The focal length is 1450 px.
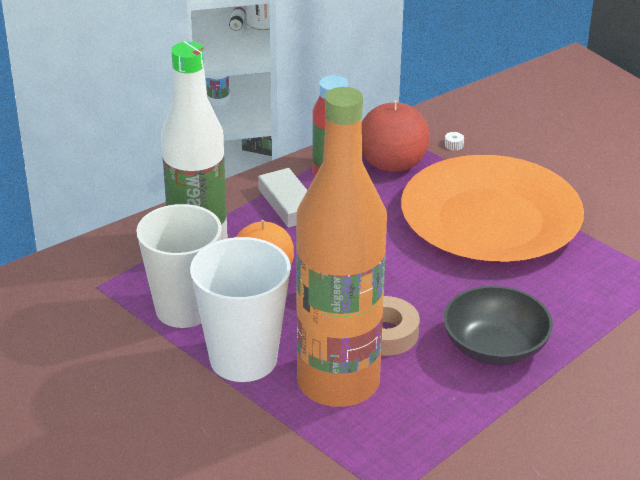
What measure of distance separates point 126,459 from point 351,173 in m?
0.317

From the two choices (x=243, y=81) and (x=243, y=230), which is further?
(x=243, y=81)

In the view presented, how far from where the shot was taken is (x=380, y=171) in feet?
5.229

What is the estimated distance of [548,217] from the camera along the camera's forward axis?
1517 millimetres

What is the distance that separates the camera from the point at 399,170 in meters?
1.573

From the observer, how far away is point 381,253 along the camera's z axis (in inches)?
47.98

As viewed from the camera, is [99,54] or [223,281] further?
[99,54]

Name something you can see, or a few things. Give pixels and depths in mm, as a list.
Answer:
- bottle [193, 139]: 1373 mm

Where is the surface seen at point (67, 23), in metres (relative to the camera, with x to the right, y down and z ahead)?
(-0.435, -0.373, 2.495)

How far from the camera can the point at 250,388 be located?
1316 mm

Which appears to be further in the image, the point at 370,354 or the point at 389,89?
the point at 389,89

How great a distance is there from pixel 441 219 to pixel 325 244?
0.350m

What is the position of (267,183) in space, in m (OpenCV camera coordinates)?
(-0.056, -0.060, 1.540)

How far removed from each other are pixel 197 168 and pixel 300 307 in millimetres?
209

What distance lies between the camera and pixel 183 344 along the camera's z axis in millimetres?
1363

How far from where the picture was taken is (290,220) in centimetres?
150.4

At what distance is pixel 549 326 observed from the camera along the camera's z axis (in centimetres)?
133.9

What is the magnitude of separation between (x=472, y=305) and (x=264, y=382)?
21.7 cm
